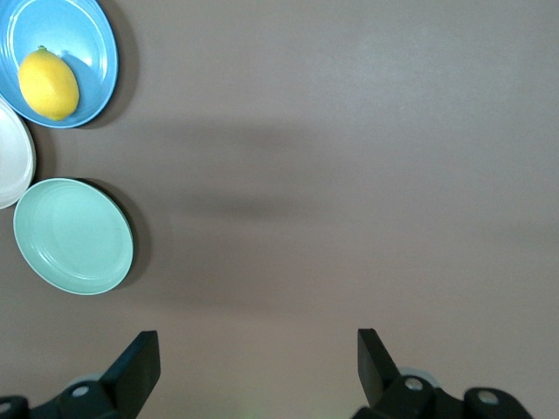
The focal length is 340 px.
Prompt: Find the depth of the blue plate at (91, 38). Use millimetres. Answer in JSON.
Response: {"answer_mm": 455}

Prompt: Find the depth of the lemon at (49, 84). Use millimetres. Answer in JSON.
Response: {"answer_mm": 425}

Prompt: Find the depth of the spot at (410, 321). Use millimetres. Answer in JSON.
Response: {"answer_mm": 536}

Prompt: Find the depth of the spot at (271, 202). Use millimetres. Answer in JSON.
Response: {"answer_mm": 502}

